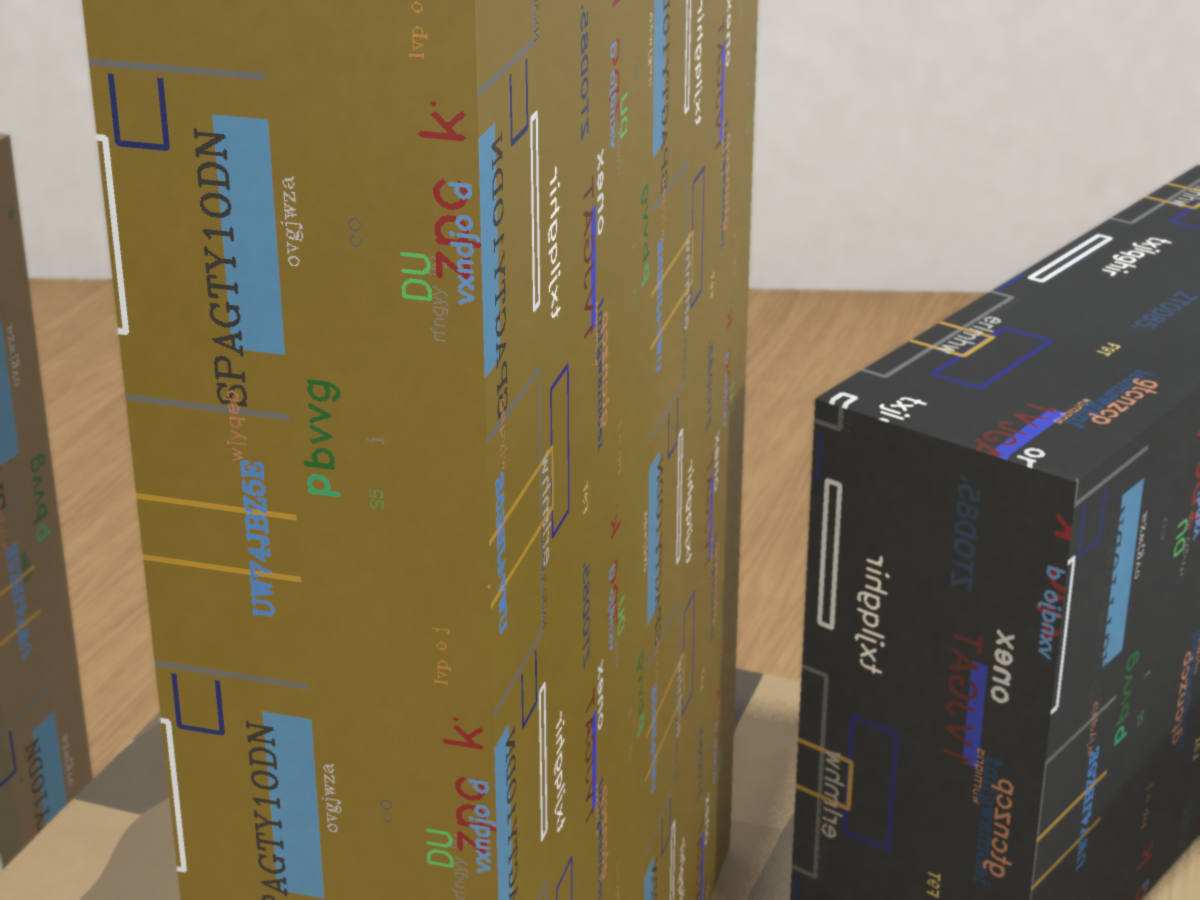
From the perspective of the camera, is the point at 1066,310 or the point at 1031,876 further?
the point at 1066,310

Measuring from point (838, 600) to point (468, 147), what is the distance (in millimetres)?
219

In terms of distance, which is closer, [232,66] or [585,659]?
[232,66]

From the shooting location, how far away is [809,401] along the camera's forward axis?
2629 millimetres

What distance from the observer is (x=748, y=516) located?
7.773ft

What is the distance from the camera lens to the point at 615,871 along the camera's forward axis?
427 mm

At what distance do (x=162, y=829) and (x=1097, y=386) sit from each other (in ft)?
0.88

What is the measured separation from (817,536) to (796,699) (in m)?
0.16

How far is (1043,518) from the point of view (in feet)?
1.44

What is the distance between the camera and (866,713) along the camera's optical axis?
48.8cm

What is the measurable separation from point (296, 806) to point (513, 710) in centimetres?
3.9

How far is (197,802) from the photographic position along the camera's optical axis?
351 millimetres

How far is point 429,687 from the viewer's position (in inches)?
12.91

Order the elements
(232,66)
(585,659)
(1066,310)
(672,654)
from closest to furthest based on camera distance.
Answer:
(232,66) < (585,659) < (672,654) < (1066,310)

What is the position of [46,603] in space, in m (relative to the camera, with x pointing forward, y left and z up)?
(0.726, 0.186, -0.051)

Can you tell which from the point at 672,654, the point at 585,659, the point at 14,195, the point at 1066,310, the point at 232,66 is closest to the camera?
the point at 232,66

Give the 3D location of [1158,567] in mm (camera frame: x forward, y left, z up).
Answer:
(482, -124, -26)

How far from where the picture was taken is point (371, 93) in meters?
0.29

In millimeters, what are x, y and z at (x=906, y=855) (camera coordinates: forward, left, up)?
(496, -70, -93)

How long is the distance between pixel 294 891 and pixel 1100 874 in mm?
231

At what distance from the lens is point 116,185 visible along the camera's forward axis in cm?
30.4

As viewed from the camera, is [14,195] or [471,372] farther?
[14,195]

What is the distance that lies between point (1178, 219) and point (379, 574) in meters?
0.31
